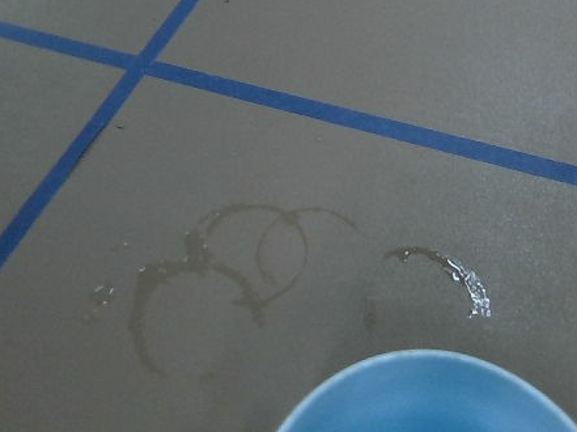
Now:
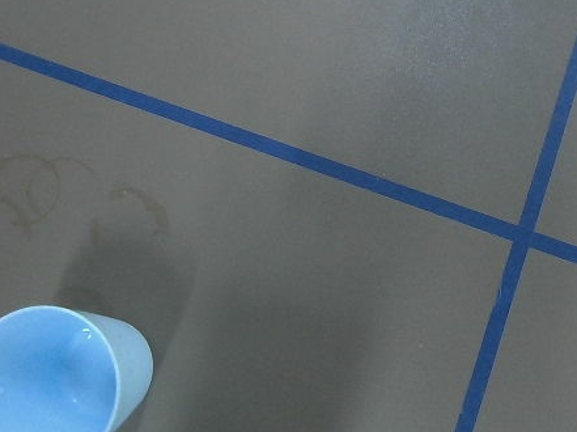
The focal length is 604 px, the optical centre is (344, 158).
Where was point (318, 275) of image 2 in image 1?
out of view
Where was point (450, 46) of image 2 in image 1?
out of view
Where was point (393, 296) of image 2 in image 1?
out of view
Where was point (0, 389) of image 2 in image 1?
out of view
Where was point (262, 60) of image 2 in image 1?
[569, 84]
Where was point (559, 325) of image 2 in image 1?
out of view
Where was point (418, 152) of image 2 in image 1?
out of view
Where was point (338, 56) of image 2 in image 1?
out of view
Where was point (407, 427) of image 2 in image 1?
out of view
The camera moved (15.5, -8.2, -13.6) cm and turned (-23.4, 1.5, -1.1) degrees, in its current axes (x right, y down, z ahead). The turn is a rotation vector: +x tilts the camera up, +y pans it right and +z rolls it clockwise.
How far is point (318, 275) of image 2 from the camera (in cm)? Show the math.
Same point in image 1: out of view, so can't triangulate
Estimated depth ≈ 36.4 cm
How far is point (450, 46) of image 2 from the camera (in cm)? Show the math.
Same point in image 1: out of view, so can't triangulate
Estimated depth ≈ 39.1 cm
